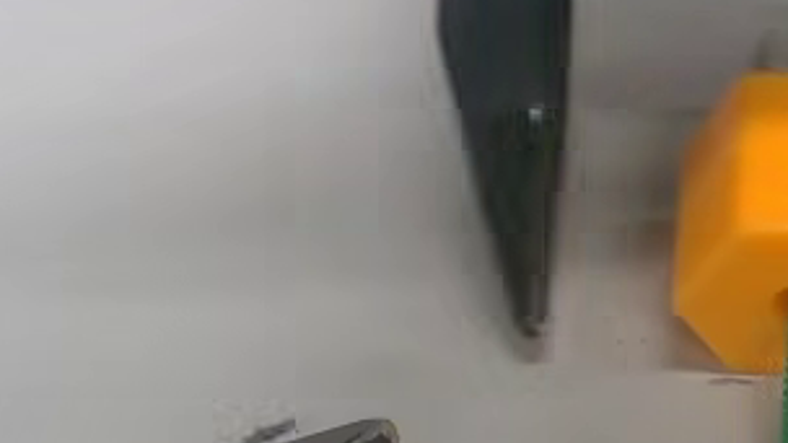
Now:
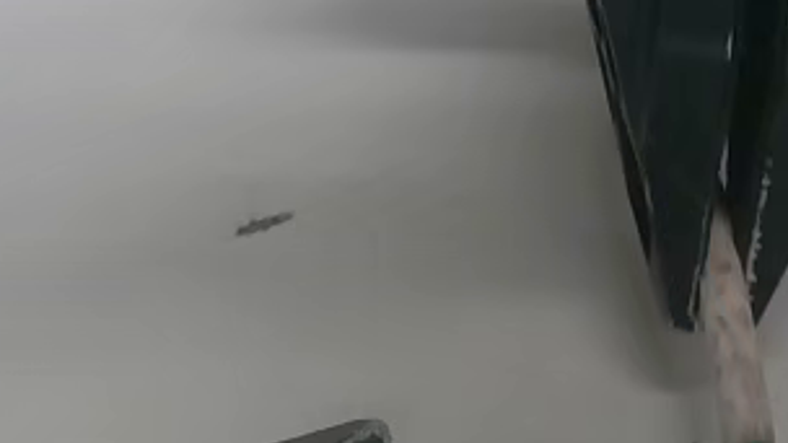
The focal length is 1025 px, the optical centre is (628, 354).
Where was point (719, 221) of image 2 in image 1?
moved
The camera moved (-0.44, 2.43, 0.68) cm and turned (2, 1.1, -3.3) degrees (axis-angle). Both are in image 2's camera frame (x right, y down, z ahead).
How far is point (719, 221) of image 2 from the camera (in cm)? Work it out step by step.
Match in image 1: it moved, so can't triangulate
Estimated depth ≈ 10.7 cm
